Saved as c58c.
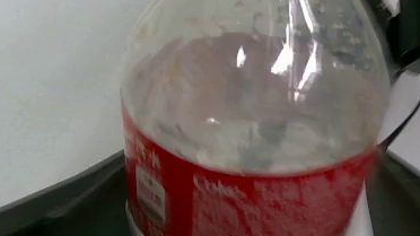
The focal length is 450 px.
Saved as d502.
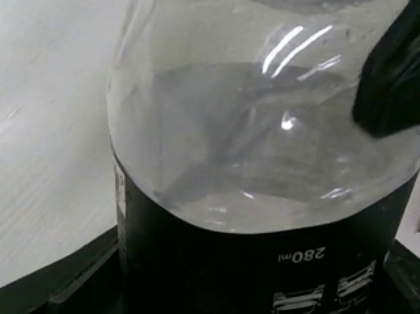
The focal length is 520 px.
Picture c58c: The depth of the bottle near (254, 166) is 3.6 in.
